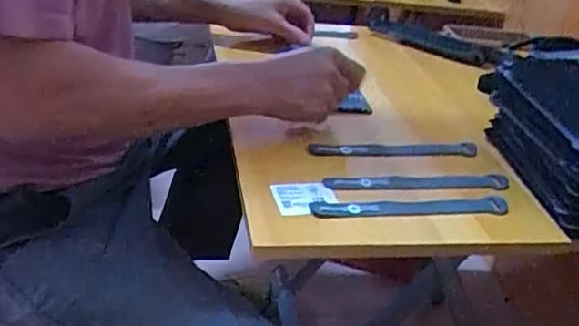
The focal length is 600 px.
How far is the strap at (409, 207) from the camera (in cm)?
58.1
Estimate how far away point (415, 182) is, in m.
0.618
